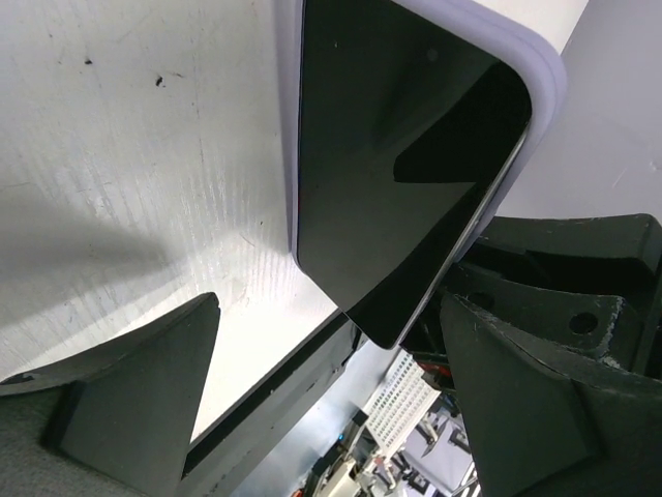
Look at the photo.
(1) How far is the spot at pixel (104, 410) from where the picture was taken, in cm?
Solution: 7.6
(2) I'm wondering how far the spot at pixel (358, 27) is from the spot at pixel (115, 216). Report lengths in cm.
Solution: 8.5
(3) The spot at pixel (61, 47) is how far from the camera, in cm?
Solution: 8.1
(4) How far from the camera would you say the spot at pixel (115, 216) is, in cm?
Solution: 11.4
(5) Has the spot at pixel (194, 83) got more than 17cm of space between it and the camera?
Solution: no
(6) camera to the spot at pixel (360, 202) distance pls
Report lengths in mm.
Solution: 144
